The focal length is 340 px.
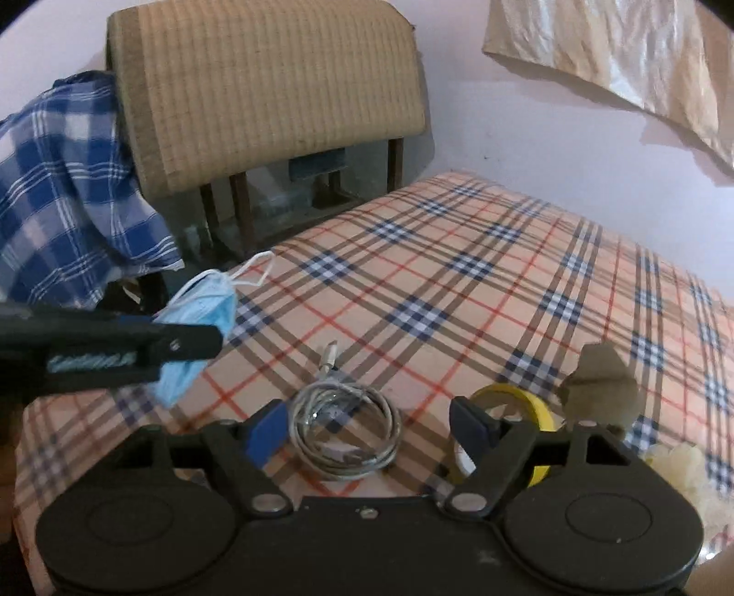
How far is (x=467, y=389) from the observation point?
0.216 m

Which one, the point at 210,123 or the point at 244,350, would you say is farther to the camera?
the point at 210,123

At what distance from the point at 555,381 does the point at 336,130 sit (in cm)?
71.1

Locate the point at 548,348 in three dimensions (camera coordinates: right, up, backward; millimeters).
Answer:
(140, -21, -241)

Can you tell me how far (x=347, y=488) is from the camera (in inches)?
6.57

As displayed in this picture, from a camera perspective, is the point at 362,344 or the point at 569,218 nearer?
the point at 362,344

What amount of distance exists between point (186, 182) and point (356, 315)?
522 millimetres

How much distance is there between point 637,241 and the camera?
2.339ft

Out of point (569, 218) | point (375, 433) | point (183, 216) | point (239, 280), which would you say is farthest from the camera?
point (183, 216)

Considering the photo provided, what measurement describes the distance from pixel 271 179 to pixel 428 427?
1318 millimetres

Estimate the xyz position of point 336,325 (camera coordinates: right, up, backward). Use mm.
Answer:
(-25, -3, -259)

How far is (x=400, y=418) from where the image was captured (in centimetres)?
19.8

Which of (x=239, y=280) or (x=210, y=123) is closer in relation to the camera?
(x=239, y=280)

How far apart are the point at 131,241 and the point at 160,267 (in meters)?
0.081

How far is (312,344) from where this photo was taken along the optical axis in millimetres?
243

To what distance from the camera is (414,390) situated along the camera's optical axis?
216mm

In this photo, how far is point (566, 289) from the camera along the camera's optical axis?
0.298 meters

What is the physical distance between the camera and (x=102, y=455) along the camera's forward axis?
15.9 cm

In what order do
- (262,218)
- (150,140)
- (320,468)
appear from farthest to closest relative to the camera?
(262,218), (150,140), (320,468)

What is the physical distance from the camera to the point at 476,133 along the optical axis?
35.24 inches

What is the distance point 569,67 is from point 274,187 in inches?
45.62

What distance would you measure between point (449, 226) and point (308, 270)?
184mm

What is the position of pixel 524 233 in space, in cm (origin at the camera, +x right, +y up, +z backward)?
(18.9, 10.9, -38.0)
